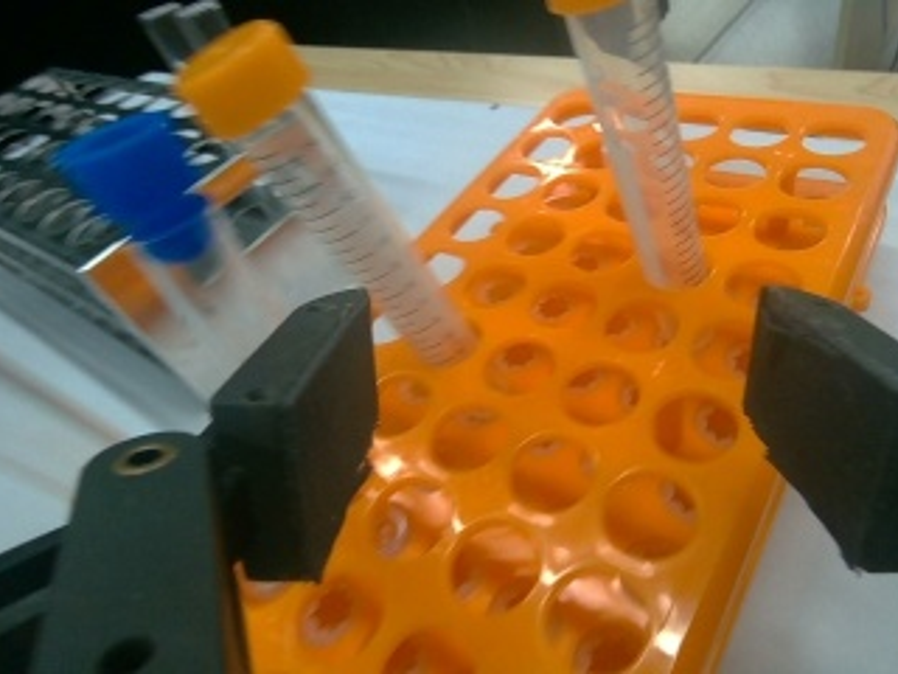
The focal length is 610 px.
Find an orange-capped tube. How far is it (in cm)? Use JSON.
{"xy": [245, 77], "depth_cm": 10.0}
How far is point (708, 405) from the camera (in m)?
0.132
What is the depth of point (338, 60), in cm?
52.9
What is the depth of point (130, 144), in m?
0.086
